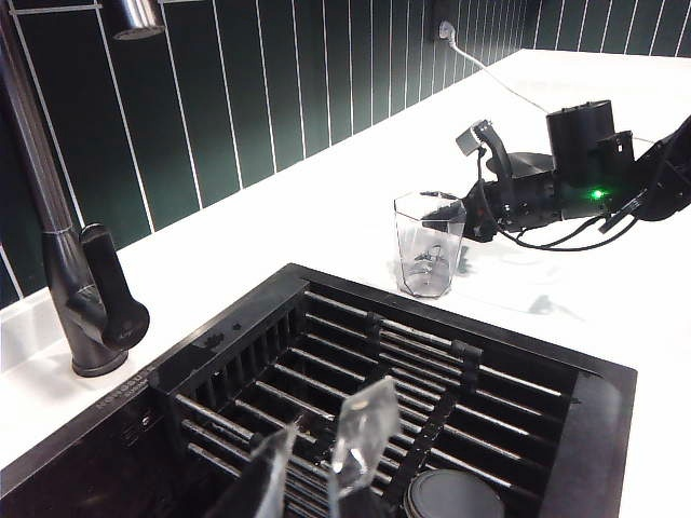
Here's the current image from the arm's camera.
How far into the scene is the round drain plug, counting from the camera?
39.8 cm
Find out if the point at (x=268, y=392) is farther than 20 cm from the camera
yes
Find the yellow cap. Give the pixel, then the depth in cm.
not in view
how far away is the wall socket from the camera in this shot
112.1 cm
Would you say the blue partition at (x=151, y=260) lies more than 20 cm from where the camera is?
not in frame
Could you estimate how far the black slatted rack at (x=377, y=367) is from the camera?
54.9 cm
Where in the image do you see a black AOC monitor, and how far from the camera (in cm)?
not found
